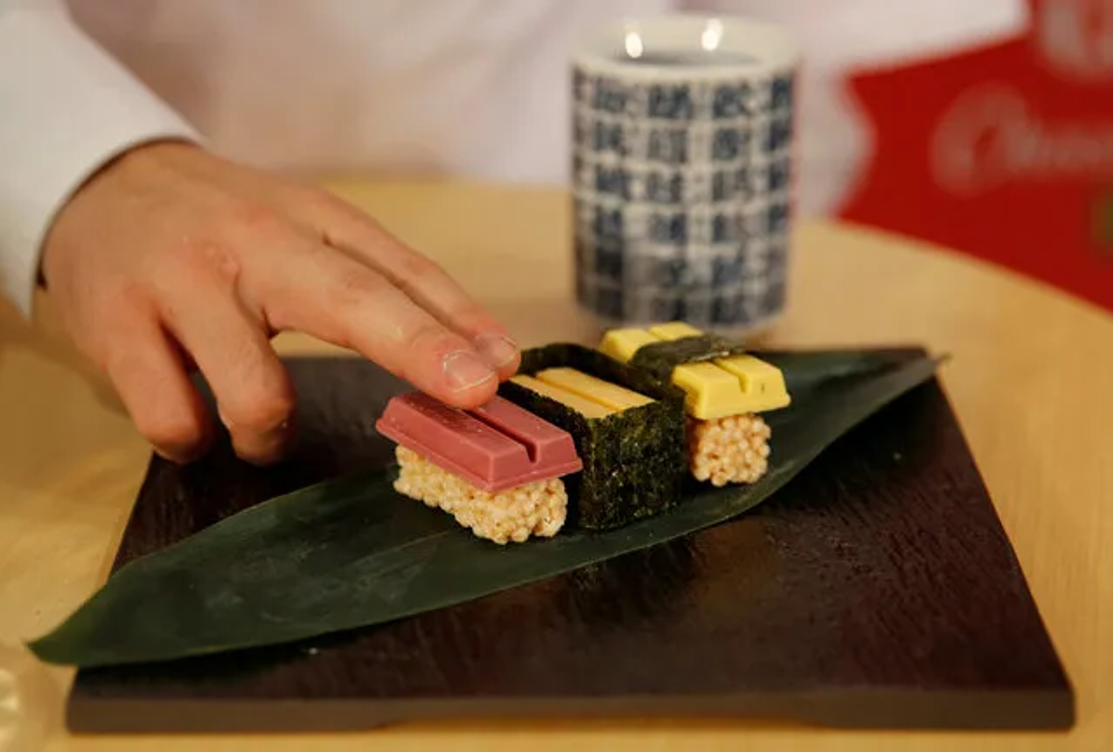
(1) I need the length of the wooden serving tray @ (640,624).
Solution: Somewhere around 0.230 meters.
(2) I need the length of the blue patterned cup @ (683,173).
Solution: Somewhere around 0.098 meters.
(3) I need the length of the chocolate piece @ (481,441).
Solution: Somewhere around 0.053 meters.
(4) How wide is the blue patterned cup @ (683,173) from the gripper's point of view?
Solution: 0.070 meters wide.
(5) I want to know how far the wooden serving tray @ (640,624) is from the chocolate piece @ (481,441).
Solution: About 0.064 meters apart.
